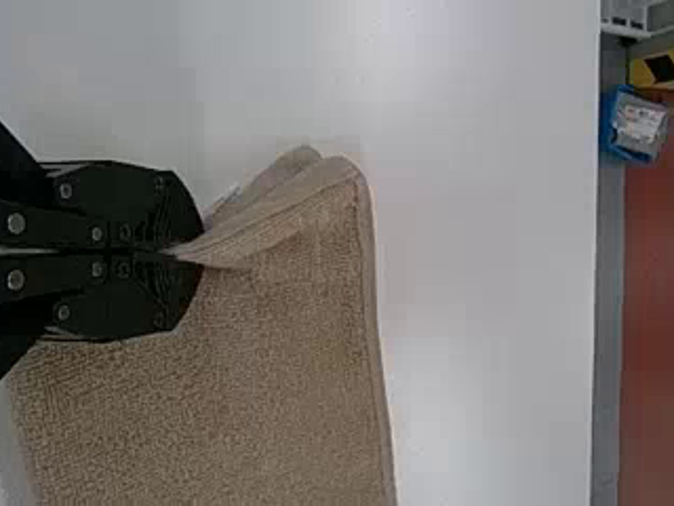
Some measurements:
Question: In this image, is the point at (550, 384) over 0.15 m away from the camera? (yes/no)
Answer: Yes.

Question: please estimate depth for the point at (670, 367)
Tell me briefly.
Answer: Around 2.191 m.

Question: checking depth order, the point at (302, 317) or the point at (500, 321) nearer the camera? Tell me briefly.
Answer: the point at (302, 317)

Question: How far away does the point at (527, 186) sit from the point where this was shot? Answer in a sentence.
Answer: I'd say 0.315 m.

